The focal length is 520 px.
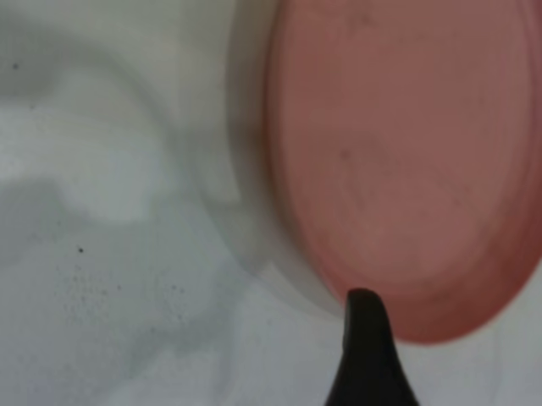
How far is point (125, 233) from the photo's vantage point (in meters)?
0.16

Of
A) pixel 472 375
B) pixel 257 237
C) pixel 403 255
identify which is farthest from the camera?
pixel 472 375

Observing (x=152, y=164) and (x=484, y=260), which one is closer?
(x=152, y=164)

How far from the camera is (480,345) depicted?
284mm

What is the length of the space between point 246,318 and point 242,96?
0.265ft

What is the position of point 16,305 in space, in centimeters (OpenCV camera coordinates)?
(-7.3, 2.7, 14.7)

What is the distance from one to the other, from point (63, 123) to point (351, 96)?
104mm

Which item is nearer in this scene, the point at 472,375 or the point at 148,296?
the point at 148,296

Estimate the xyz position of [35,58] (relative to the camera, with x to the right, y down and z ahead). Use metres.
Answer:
(-0.066, -0.041, 0.143)

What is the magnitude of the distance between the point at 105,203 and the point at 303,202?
0.07 m

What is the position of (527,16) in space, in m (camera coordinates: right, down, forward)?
(0.121, -0.094, 0.254)

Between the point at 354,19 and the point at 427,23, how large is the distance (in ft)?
0.14

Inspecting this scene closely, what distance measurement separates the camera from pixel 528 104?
10.51 inches

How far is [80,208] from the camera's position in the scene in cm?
15.4

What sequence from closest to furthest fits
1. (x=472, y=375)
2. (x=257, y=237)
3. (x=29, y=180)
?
(x=29, y=180)
(x=257, y=237)
(x=472, y=375)

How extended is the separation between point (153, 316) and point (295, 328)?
0.06 meters

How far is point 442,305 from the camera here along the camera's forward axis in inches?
9.46

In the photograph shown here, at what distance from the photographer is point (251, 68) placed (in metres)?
0.18

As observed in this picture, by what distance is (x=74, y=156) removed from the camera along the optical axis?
0.15 m

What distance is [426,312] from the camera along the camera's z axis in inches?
9.18

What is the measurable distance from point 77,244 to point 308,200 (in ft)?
0.27

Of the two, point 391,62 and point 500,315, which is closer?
point 391,62

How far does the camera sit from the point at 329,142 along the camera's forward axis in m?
0.20
